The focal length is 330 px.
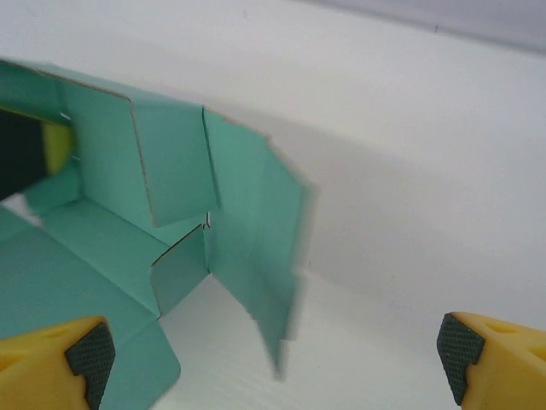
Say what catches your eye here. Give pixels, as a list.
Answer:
- paper box (170, 170)

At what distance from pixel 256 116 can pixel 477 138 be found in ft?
0.711

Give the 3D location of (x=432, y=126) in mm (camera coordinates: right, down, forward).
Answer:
(155, -77, 327)

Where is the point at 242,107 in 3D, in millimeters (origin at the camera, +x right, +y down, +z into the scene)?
(-34, -102, 350)

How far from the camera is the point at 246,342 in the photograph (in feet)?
0.792

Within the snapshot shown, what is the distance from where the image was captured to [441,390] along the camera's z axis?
22.1 cm

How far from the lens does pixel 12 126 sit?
6.93 inches

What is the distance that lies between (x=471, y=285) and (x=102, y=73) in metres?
0.433

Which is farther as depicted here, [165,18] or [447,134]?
[165,18]

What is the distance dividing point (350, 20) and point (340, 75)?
0.101 meters

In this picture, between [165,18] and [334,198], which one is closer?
[334,198]

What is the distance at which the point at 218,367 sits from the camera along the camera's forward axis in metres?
0.234

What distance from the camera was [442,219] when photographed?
0.280 meters

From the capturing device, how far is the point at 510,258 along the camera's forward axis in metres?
0.261

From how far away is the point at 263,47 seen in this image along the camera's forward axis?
1.295ft

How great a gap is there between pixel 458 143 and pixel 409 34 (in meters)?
0.167

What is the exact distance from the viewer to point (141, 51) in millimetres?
402
